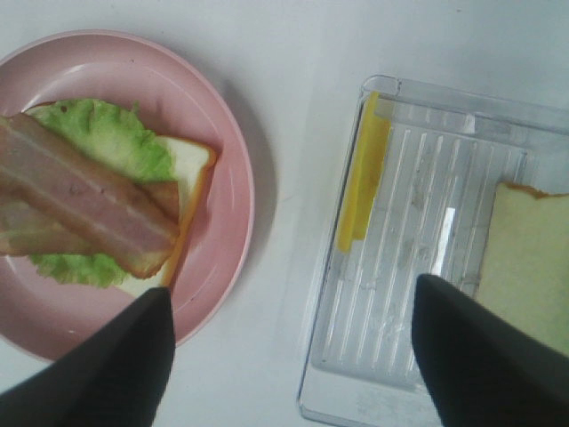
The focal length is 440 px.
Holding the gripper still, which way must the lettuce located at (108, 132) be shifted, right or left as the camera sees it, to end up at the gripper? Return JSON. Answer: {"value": "right"}
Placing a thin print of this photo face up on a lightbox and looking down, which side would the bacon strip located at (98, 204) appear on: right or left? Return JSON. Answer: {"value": "left"}
